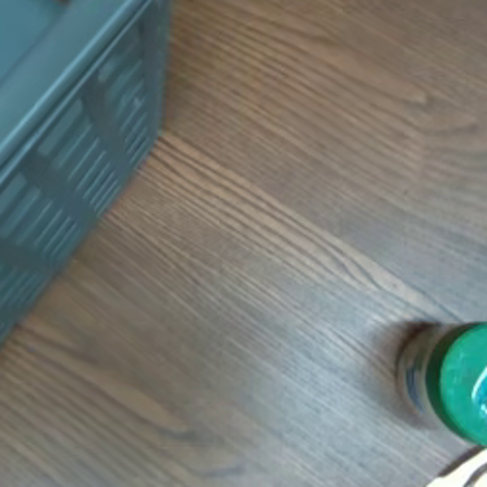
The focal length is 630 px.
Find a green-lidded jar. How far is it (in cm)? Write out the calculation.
Position in the image: (480, 370)
Edge pixels: (482, 324), (482, 443)
Size in pixels = 443 - 324 = 119 px
Physical size ~ 6.1 cm
Depth = focal length * physical size / size in pixels = 630 * 6.1 / 119 = 32.3 cm
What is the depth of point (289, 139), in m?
0.44
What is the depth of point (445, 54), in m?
0.44
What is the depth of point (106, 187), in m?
0.39
